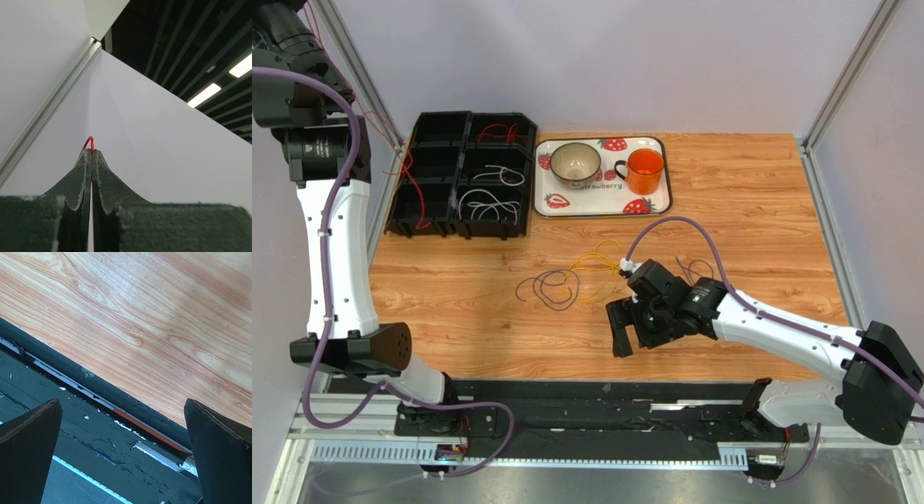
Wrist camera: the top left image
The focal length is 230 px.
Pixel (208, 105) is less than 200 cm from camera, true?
Nope.
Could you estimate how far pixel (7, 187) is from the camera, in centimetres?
~53.3 cm.
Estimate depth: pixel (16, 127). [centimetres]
~50.2 cm.
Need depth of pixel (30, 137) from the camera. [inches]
~21.3 in.
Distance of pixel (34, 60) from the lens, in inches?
~17.7 in.
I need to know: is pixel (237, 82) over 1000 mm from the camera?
Yep.
